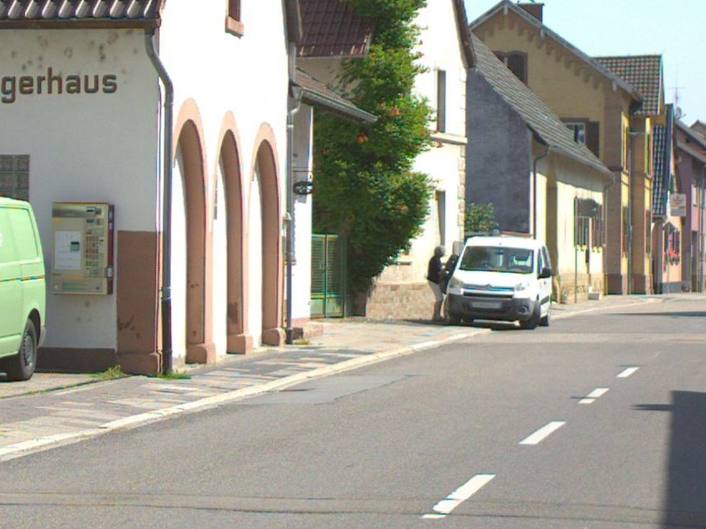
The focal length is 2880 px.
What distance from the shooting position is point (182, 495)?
17.5 m

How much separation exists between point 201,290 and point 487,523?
19.2 m

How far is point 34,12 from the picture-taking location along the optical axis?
32.1m

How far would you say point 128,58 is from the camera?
107ft

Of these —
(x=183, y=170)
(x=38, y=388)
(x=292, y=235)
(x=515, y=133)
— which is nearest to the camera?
(x=38, y=388)

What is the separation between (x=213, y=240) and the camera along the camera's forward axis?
118ft

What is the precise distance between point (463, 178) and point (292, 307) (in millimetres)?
21236

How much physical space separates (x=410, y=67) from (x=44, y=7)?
82.9 feet

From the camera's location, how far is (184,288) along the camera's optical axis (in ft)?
107

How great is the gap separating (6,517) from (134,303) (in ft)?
54.1

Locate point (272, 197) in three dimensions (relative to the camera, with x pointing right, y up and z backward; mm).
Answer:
(-1110, 919, -39672)

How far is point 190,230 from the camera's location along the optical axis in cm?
3249

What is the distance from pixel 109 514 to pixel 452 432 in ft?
26.9

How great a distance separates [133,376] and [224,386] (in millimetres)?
1183

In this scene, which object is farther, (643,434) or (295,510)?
(643,434)

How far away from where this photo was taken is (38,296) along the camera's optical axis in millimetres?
29829

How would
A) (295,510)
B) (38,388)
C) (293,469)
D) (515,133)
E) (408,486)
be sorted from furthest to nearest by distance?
(515,133) > (38,388) > (293,469) > (408,486) > (295,510)

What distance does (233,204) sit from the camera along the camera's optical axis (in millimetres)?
36064

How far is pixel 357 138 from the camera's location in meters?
57.1

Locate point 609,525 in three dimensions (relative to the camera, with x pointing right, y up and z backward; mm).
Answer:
(1423, -1445, -16136)

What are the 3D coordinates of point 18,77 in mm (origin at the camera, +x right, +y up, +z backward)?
(-3845, 2139, -32907)

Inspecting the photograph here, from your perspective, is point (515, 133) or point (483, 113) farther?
point (515, 133)

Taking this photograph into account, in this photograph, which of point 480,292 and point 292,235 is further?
point 480,292
